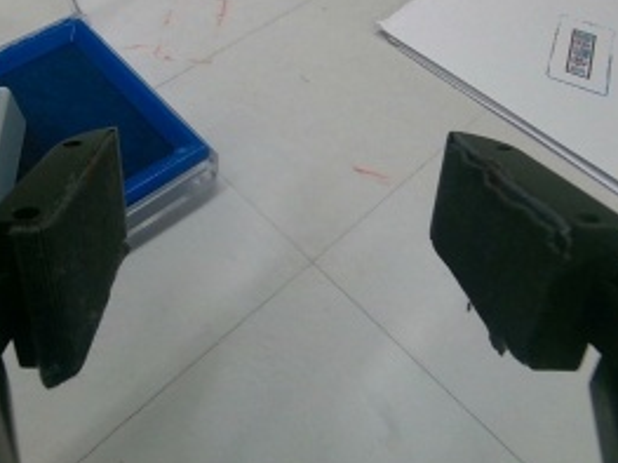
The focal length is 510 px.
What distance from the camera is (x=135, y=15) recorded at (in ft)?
0.69

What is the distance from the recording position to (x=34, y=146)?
0.15 meters

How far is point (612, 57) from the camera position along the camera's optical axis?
228 mm

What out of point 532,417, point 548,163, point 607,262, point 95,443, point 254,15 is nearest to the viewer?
point 607,262

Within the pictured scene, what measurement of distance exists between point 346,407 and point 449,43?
0.512 feet

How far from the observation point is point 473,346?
0.515 ft

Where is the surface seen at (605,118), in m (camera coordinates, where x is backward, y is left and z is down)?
(-0.209, -0.113, -0.044)

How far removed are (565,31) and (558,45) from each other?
0.037ft

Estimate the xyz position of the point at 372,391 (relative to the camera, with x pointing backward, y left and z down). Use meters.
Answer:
(-0.146, -0.017, 0.044)

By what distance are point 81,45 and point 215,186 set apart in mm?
74

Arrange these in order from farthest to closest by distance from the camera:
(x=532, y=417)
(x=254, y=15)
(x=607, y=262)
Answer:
(x=254, y=15) > (x=532, y=417) > (x=607, y=262)

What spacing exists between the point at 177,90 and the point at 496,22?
0.470 feet

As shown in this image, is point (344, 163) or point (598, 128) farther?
point (598, 128)

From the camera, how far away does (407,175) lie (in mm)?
185

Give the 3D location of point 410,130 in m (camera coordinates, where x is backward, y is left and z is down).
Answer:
(-0.196, -0.037, -0.038)

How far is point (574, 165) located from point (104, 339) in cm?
17.3

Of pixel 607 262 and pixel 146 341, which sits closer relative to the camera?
pixel 607 262

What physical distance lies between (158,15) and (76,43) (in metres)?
0.05

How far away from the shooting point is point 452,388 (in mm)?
150

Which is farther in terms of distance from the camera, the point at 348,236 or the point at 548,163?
the point at 548,163

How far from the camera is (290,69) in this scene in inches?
8.06

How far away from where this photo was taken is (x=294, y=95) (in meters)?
0.20

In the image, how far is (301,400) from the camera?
0.14m
